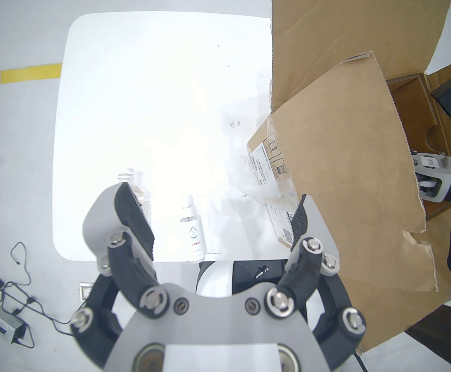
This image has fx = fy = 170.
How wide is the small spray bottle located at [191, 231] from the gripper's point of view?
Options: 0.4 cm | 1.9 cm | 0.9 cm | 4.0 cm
4.0 cm
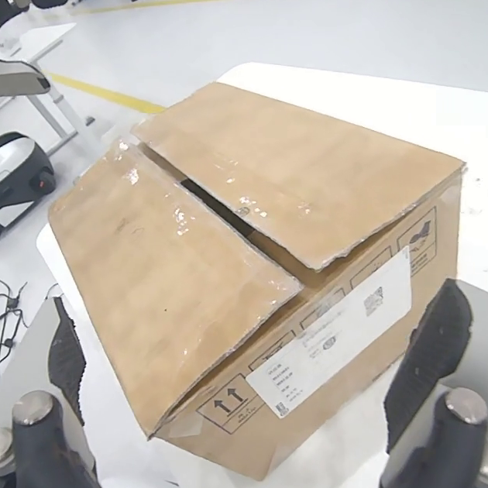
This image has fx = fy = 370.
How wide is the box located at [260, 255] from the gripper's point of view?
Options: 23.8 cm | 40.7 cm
23.8 cm
